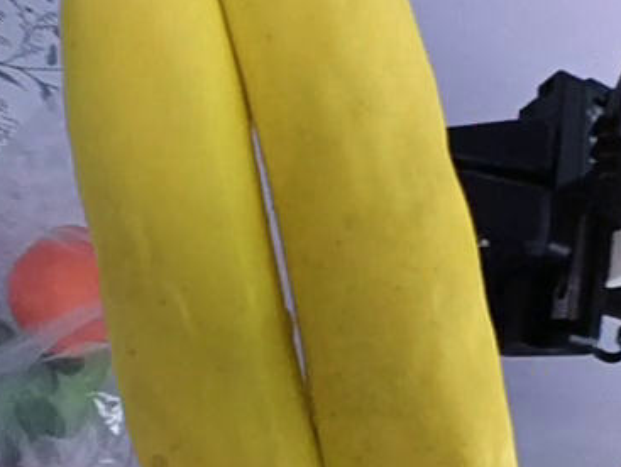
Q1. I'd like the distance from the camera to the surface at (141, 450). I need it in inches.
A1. about 3.5 inches

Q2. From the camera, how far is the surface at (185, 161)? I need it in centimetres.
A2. about 8.8 centimetres

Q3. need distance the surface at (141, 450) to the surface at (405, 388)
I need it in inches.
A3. about 1.8 inches

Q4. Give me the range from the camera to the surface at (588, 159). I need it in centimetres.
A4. about 17.2 centimetres

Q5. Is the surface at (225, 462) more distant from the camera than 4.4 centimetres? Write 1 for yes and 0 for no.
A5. 1

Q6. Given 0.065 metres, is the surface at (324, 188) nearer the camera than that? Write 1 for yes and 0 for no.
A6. 0

